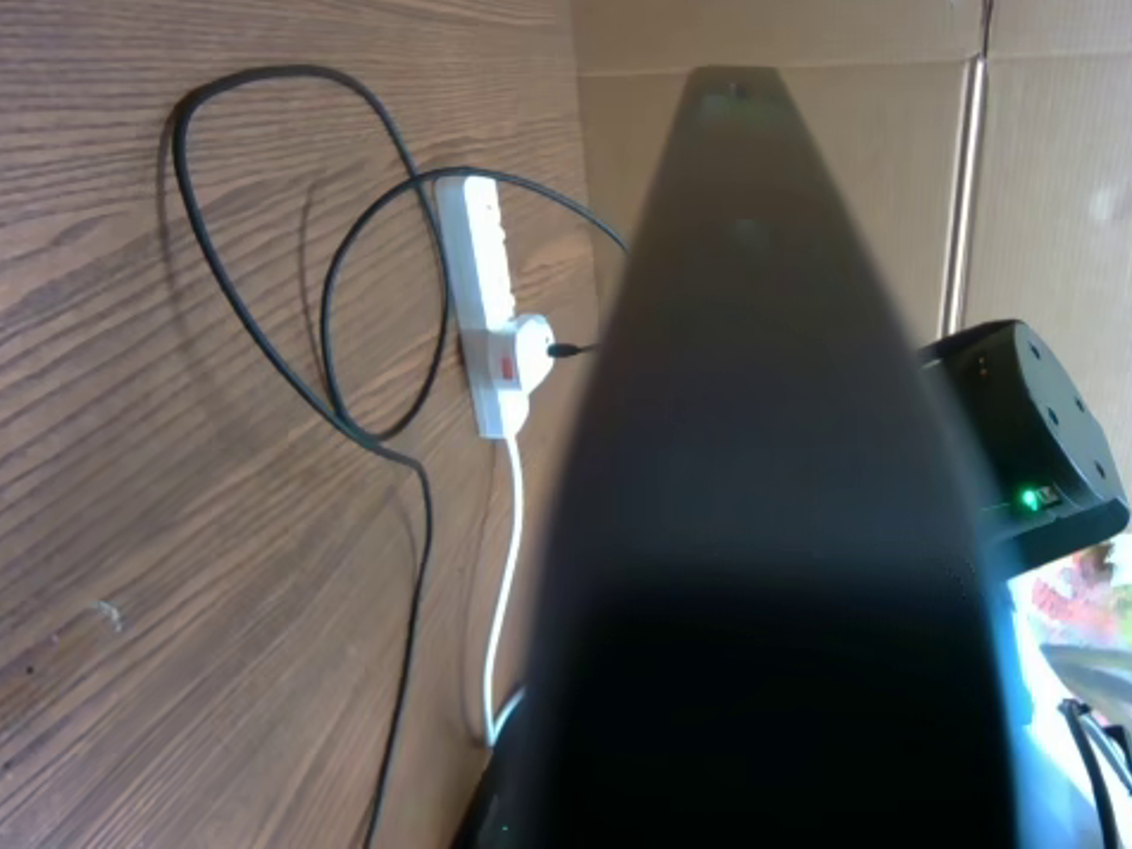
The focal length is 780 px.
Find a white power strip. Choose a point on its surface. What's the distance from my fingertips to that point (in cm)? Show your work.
Where the fingertips would meet: at (663, 695), depth ≈ 9.5 cm
White power strip: at (508, 339), depth ≈ 57.3 cm
Ahead = object depth - fingertip depth = 57.3 - 9.5 = 47.8 cm
Right of the fingertips ≈ -12.0 cm
Down from the fingertips ≈ -9.4 cm
Total distance = √(ahead² + right² + down²) = √(47.8² + (-12.0)² + (-9.4)²) = 50.2 cm
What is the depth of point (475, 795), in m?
0.615
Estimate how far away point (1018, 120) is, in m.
0.820
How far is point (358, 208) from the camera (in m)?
0.448
